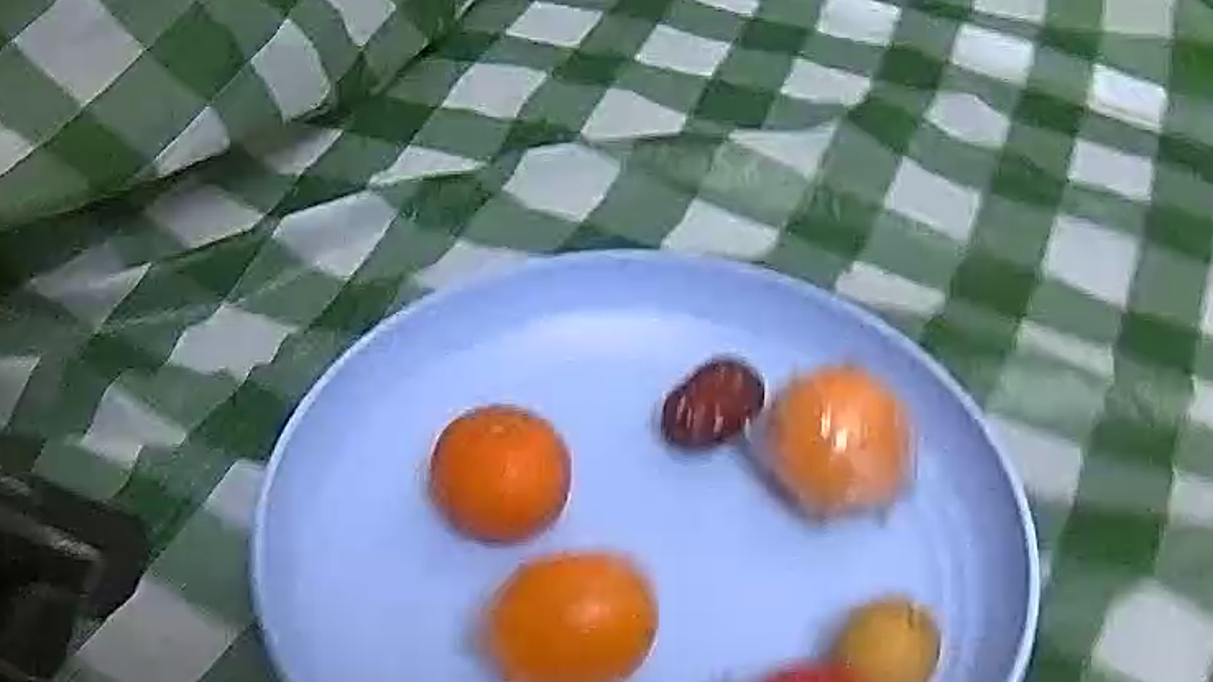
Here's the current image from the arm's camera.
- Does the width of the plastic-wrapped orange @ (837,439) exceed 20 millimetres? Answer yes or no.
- Yes.
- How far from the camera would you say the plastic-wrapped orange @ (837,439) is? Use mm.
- 320 millimetres.
